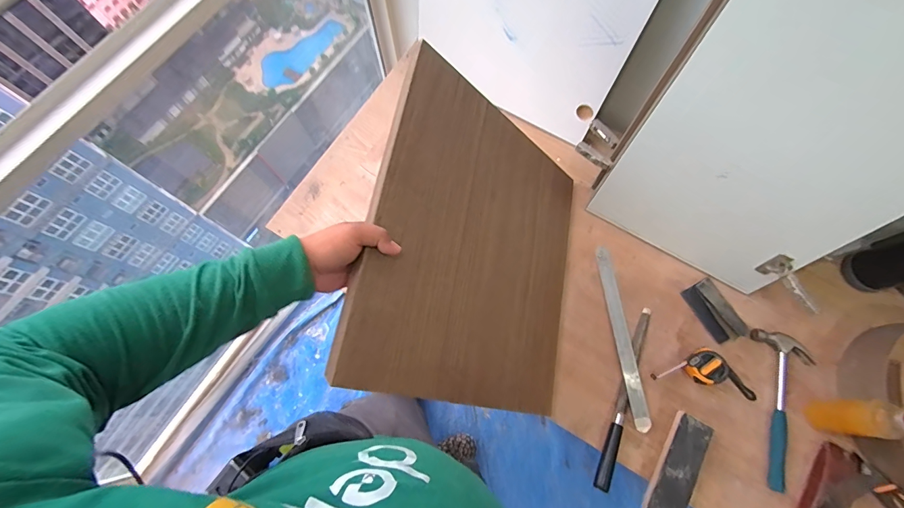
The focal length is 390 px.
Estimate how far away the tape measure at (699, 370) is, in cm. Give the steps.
Edge pixels: (651, 373), (756, 396)
Real size ~ 19.4 cm
Apparent size = sqrt((756 - 651)**2 + (396 - 373)**2) = 107 px
Depth = focal length * real size / apparent size = 390 * 19.4 / 107 = 70.7 cm
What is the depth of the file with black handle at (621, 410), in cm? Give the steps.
Edge pixels: (646, 307), (599, 490)
Real size ~ 33.6 cm
Apparent size = sqrt((646 - 599)**2 + (490 - 307)**2) = 189 px
Depth = focal length * real size / apparent size = 390 * 33.6 / 189 = 69.3 cm
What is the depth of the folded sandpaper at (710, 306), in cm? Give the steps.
Edge pixels: (693, 284), (736, 339)
Real size ~ 12.9 cm
Apparent size = sqrt((736 - 693)**2 + (339 - 284)**2) = 70 px
Depth = focal length * real size / apparent size = 390 * 12.9 / 70 = 71.9 cm
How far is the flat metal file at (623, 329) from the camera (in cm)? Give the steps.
Edge pixels: (599, 247), (645, 433)
Real size ~ 36.1 cm
Apparent size = sqrt((645 - 599)**2 + (433 - 247)**2) = 192 px
Depth = focal length * real size / apparent size = 390 * 36.1 / 192 = 73.3 cm
